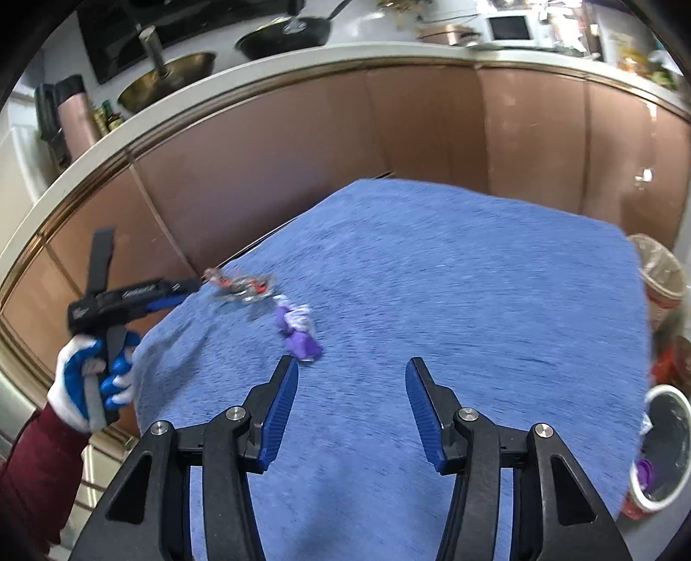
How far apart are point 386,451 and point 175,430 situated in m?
0.156

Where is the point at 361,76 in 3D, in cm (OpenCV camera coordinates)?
(2.5, -54.7, 50.7)

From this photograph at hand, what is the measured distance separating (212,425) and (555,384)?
236mm

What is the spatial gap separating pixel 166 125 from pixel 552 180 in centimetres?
123.9

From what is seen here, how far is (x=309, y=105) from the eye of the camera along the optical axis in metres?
0.485

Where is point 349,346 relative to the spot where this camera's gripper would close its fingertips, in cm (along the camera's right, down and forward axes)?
(-0.3, 1.5, 12.6)

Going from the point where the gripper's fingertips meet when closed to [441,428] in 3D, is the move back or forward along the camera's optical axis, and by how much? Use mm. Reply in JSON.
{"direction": "back", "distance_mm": 58}

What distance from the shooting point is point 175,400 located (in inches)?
9.95

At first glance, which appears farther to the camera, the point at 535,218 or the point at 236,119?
the point at 236,119

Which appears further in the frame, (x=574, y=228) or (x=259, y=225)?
(x=259, y=225)

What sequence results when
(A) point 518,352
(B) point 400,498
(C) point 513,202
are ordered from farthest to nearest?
1. (C) point 513,202
2. (A) point 518,352
3. (B) point 400,498

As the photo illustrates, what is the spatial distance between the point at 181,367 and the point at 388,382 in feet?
0.883

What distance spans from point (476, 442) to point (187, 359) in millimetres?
351

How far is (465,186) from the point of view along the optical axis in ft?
3.122

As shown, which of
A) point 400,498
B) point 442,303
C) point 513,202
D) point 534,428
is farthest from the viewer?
point 513,202

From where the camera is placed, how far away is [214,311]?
35.9 cm

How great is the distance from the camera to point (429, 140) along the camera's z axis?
0.734m

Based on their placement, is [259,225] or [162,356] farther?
[259,225]

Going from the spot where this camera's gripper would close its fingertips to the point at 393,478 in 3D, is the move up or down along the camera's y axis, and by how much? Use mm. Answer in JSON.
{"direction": "down", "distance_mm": 96}

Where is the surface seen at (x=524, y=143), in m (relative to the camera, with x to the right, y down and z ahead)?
(0.694, -0.601, 0.777)

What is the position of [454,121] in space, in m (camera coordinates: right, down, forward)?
(0.369, -0.617, 0.756)

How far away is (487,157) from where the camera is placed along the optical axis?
961mm

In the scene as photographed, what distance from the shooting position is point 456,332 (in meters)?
0.235

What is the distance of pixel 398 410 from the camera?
0.643 ft

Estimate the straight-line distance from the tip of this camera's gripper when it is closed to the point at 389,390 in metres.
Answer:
0.098

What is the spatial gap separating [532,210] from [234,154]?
55.8cm

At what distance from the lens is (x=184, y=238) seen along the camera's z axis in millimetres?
470
